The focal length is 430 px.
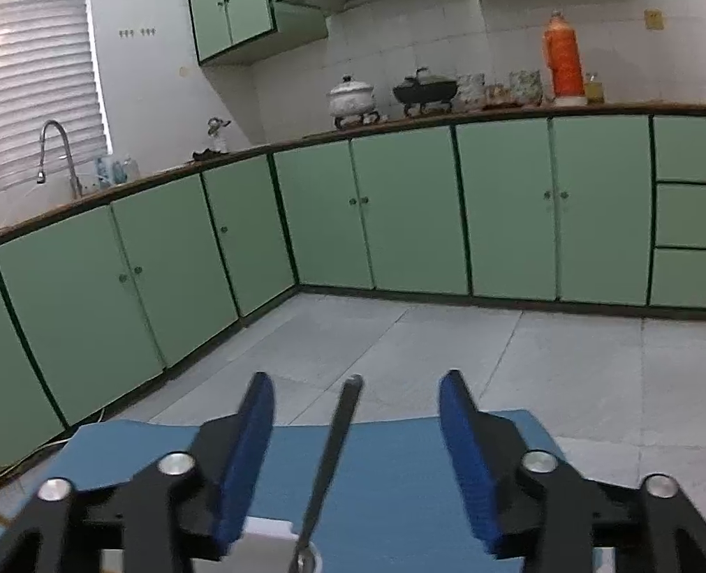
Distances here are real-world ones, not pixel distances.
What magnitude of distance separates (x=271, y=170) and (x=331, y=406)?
1.232 meters

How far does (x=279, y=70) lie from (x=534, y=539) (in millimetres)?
2798

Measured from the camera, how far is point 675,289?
4.080 feet

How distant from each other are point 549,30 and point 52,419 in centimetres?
223.4

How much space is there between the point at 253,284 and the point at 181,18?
164.4 centimetres

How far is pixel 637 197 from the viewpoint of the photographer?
121.1cm

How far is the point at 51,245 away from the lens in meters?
1.174

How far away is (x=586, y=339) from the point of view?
1351 millimetres

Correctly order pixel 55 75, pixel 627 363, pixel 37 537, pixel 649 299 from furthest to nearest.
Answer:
pixel 55 75 > pixel 649 299 > pixel 627 363 > pixel 37 537

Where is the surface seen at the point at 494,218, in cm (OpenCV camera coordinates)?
(53.6, -25.6, 155.1)

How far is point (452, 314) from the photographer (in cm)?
174.6

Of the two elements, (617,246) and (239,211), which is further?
(239,211)

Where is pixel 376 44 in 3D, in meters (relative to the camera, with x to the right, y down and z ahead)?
(0.123, -1.296, 2.043)

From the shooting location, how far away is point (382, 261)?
192.7cm

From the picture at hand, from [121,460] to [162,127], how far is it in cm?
206.9

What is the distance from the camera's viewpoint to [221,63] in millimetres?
2263

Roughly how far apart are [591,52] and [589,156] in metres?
0.702

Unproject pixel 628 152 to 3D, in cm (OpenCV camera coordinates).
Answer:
(92.1, -44.0, 116.9)

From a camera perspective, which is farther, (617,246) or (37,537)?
(617,246)

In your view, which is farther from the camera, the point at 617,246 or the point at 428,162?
the point at 428,162

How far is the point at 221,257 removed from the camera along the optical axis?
1825 millimetres

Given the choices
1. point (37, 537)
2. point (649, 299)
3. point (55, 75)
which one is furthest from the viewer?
point (55, 75)

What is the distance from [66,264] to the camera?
4.026 feet
